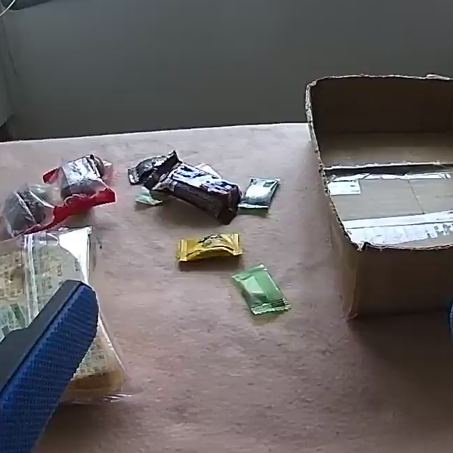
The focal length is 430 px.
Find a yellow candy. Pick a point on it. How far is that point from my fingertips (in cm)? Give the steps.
Where the fingertips would meet: at (274, 284), depth ≈ 12.9 cm
Yellow candy: at (216, 245), depth ≈ 30.5 cm
Ahead = object depth - fingertip depth = 30.5 - 12.9 = 17.6 cm
Right of the fingertips ≈ -4.0 cm
Down from the fingertips ≈ 2.1 cm
Straight-line distance = sqrt(ahead^2 + right^2 + down^2) = sqrt(17.6^2 + (-4.0)^2 + 2.1^2) = 18.2 cm
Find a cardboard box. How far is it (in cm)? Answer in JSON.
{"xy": [440, 198], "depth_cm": 34.8}
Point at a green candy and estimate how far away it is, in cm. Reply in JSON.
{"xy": [262, 296], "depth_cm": 26.9}
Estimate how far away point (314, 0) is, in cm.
82.4
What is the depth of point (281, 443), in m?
0.183
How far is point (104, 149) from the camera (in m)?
0.454
